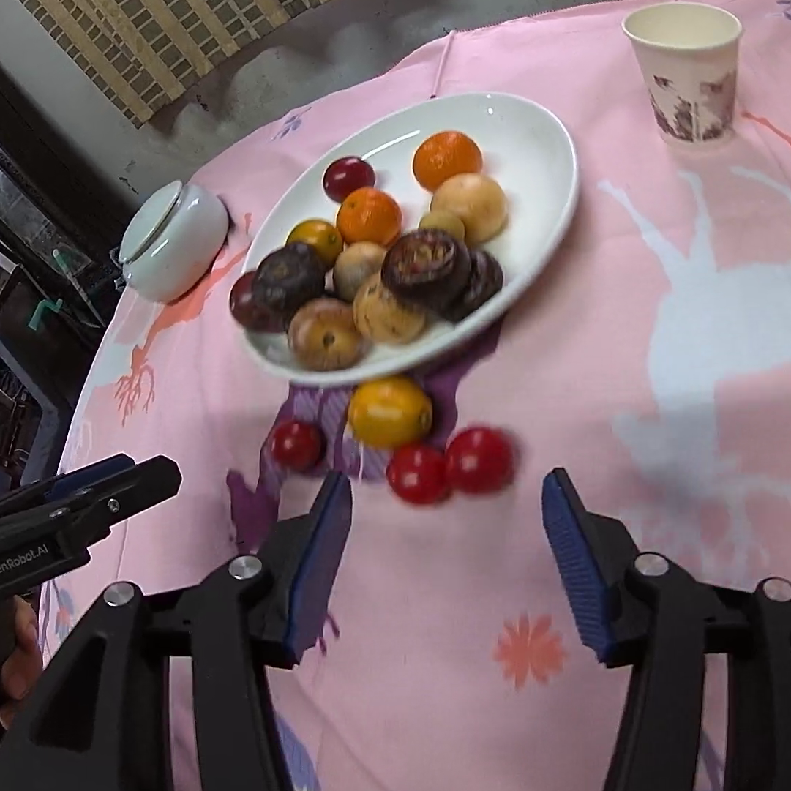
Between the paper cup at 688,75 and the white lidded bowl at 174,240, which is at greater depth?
It would be the white lidded bowl.

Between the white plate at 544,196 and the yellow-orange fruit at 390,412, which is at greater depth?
It would be the white plate.

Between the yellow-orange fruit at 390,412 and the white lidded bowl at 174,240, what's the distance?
I'd say 13.1 in.

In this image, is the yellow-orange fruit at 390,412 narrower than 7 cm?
Yep

